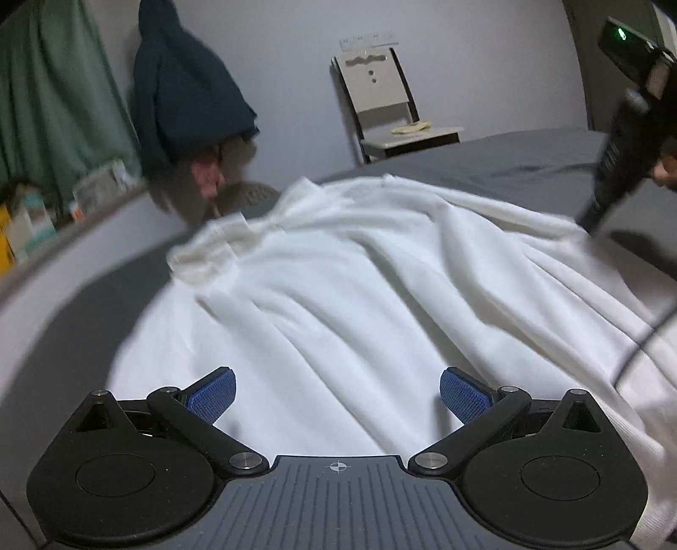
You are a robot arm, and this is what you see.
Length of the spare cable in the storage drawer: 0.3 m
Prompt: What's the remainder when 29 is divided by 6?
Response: 5

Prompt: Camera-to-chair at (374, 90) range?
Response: Looks like 153.7 cm.

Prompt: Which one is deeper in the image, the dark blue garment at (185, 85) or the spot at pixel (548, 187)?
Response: My answer is the dark blue garment at (185, 85).

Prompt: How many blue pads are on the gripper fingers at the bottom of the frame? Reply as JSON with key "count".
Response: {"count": 2}

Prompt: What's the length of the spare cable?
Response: 0.3 m

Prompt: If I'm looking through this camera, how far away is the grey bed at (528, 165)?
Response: It's about 44.8 cm away.

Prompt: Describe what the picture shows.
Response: A gripper with two black fingers faces a rumpled white cloth spread over a dark grey surface, with a chair, a hanging dark garment and a green curtain in the background and another dark device reaching in from the right.

